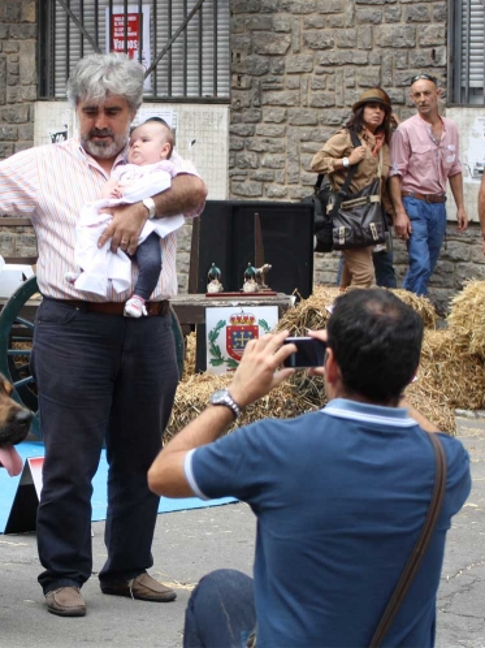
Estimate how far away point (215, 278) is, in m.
9.703
